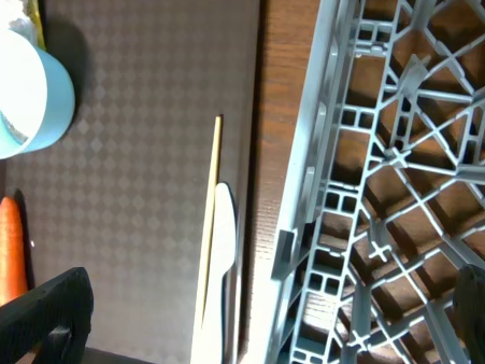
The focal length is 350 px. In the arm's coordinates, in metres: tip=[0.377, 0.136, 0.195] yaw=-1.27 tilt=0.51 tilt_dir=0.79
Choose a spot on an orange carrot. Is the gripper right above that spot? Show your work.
Orange carrot: pixel (11, 288)
Spot straight below the gripper: (338, 216)
Offset right in the image ≈ -0.329 m
Offset up in the image ≈ -0.085 m
Image right, in the arm's axes = (cos(yaw), sin(yaw)) = (cos(-1.27), sin(-1.27)) = (0.296, -0.955)
Image up, in the arm's axes = (-sin(yaw), cos(yaw)) = (0.955, 0.296)
Move = offset right × image right + offset up × image up = -0.329 × (0.296, -0.955) + (-0.085) × (0.955, 0.296) = (-0.179, 0.289) m
Target = tip + move = (0.377, 0.136) + (-0.179, 0.289) = (0.198, 0.425) m
Distance to move = √((-0.179)² + 0.289²) = 0.340 m
Lined up (within 0.02 m)? 0.340 ≥ 0.02, so no
